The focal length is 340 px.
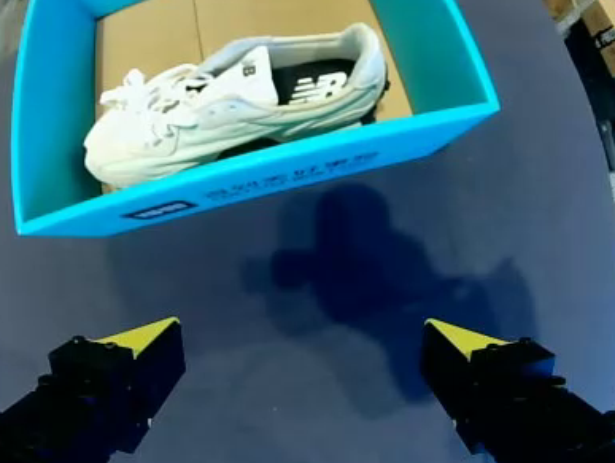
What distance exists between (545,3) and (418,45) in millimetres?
1515

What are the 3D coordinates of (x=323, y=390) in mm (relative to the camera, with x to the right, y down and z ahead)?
(17, 171, 331)

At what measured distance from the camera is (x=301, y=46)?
24.8 cm

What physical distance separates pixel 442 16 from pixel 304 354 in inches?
13.31

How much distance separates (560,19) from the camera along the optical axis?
39.10 inches

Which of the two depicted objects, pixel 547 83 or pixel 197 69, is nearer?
pixel 197 69

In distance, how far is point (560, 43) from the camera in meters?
0.344

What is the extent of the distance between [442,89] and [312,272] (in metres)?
0.212

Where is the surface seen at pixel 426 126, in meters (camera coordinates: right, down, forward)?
(0.077, -0.066, 0.197)

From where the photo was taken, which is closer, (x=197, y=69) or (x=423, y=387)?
(x=197, y=69)

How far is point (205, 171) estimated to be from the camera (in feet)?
0.626

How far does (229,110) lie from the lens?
215mm

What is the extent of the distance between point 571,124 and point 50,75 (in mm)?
636

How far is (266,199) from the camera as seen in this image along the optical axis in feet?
1.083

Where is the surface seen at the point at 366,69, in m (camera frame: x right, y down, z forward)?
(0.043, -0.115, 0.217)

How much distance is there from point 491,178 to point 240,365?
1.124 feet

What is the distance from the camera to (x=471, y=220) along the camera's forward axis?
13.22 inches

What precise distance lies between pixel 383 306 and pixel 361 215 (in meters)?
0.096

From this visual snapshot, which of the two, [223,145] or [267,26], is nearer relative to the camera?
[223,145]

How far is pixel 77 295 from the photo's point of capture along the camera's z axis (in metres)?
0.324

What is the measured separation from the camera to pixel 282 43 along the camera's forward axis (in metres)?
0.238
